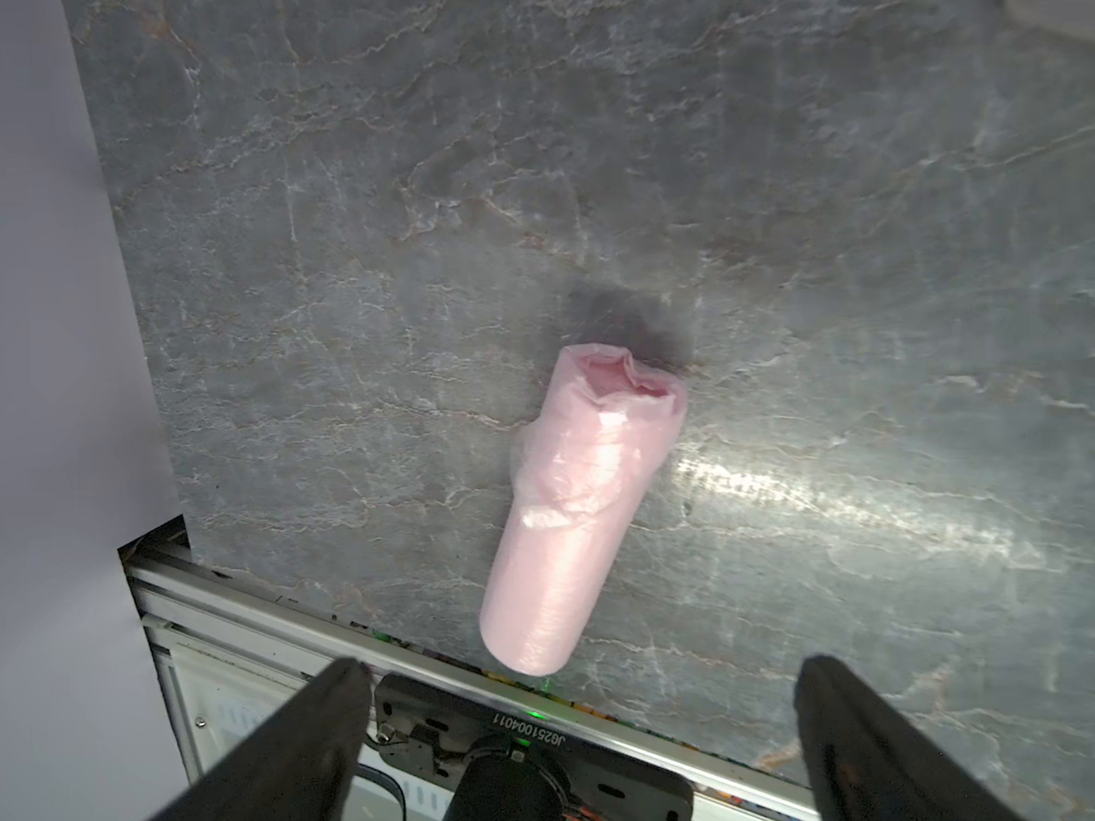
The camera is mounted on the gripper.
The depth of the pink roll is 15.3 cm.
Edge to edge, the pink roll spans 4.5 cm.
